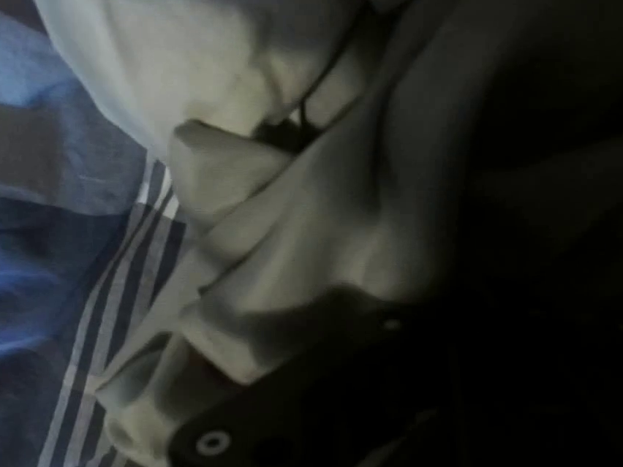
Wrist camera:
> Range to pixel (80, 459)?
A: 0.126 m
B: 0.487 m
C: 0.248 m
C: 0.248 m
> What distance separates pixel (253, 398) from the camera?
A: 0.062 m
B: 0.098 m
C: 0.154 m
D: 0.039 m
B: 0.098 m
> Give me the range from the camera to pixel (119, 328).
A: 0.147 m
B: 0.223 m
C: 0.338 m
B: 0.223 m
> pixel (82, 400) or pixel (93, 123) nearer to camera
A: pixel (82, 400)
B: pixel (93, 123)
B: pixel (93, 123)
> Pick the farther one: pixel (17, 419) or pixel (256, 400).
A: pixel (256, 400)
B: pixel (17, 419)
B: pixel (17, 419)
